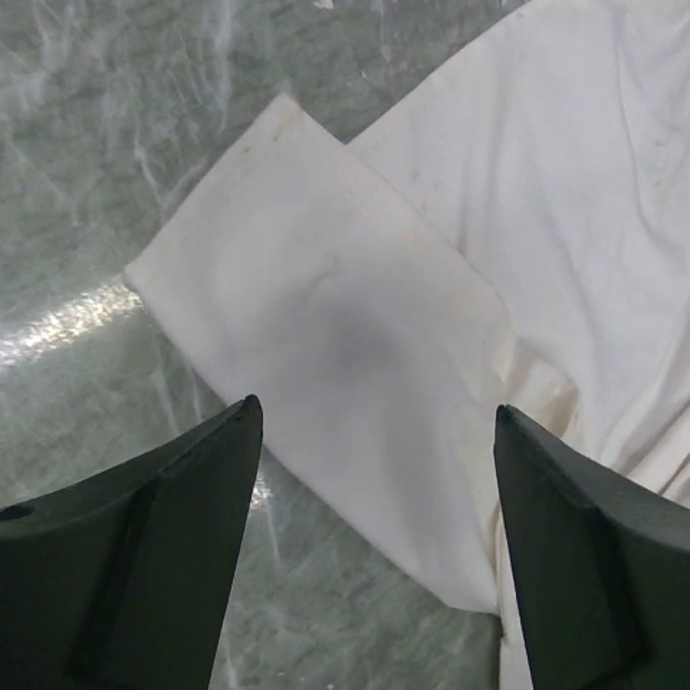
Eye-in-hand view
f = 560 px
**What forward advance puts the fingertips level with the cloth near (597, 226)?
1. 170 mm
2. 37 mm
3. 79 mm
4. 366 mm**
1

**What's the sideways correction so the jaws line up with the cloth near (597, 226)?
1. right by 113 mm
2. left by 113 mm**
1

